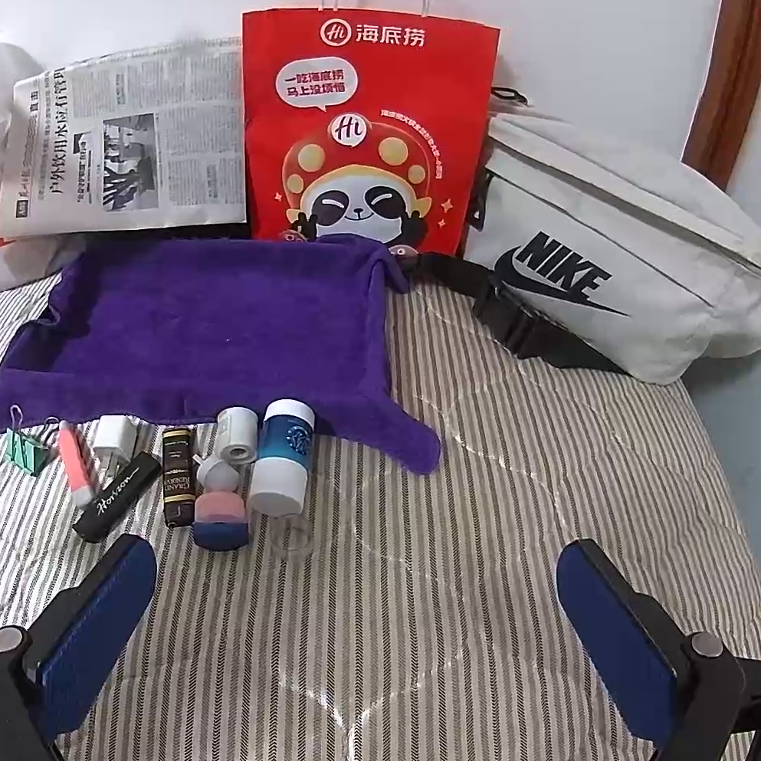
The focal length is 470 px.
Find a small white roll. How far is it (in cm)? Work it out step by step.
Location: (238, 424)
Edges: (236, 465), (238, 407)
Apparent size = √((238 − 236)² + (465 − 407)²) = 58 px
Real size ≈ 4.1 cm
Depth = focal length × real size ÷ apparent size = 470 × 4.1 ÷ 58 = 33.2 cm
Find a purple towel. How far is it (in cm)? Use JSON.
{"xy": [162, 331], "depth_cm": 41.4}
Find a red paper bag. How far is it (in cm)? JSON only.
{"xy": [366, 109], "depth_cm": 37.6}
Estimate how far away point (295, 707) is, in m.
0.225
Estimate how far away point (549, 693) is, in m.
0.233
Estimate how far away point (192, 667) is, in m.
0.235
